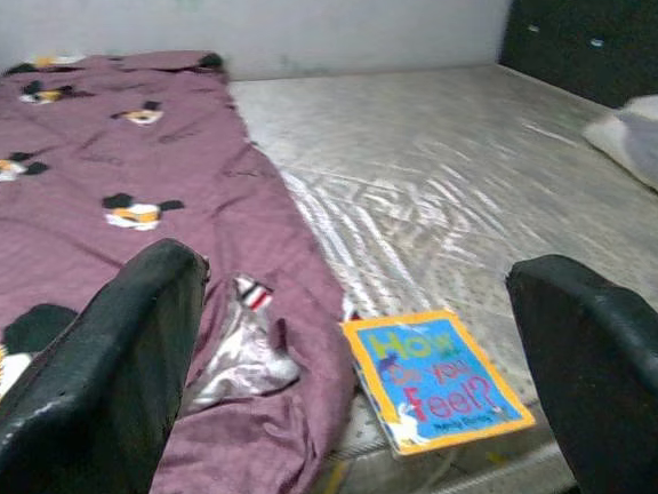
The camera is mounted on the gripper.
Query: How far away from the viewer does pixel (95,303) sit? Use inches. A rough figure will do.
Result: 3 in
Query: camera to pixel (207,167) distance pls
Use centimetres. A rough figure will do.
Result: 95 cm
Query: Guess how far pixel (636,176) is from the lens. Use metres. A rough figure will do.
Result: 1.07 m
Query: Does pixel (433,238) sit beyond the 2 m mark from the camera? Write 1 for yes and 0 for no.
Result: 0
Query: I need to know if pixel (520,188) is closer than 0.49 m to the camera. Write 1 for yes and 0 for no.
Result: 0
